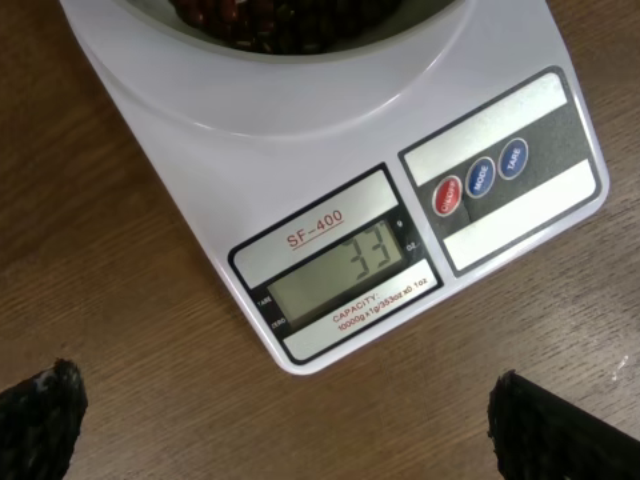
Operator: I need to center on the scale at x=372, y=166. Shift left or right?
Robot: right
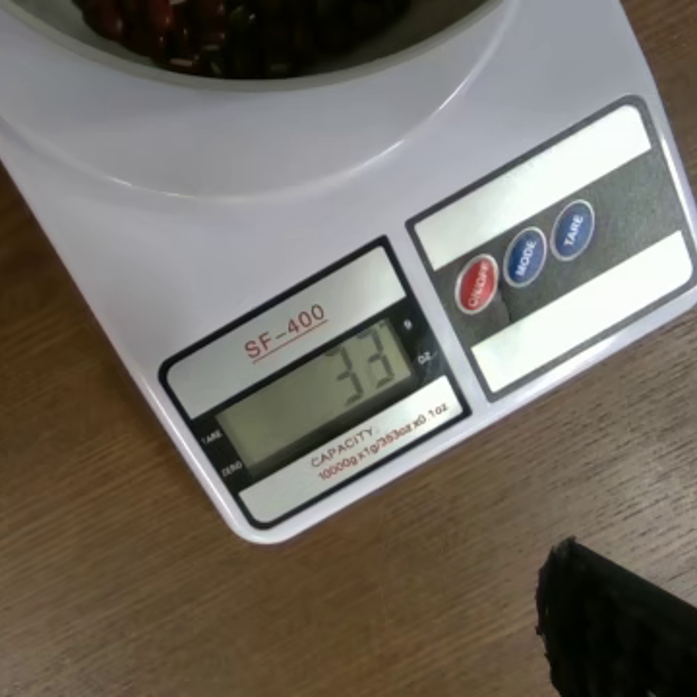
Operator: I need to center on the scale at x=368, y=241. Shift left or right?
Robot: right
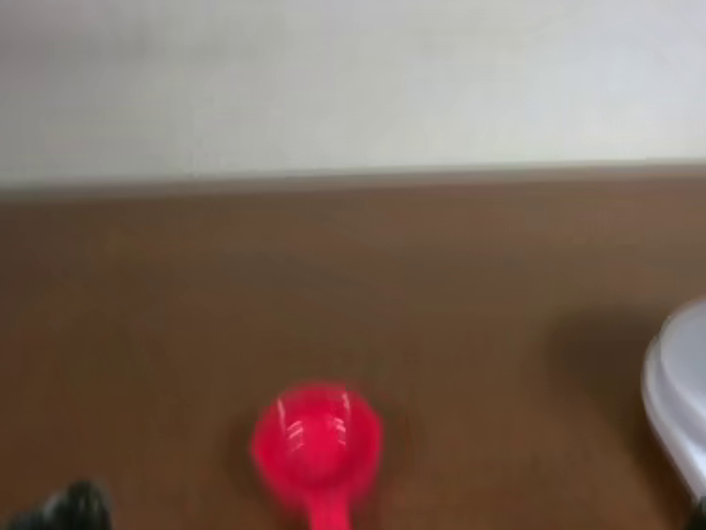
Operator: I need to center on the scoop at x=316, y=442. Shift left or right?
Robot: left
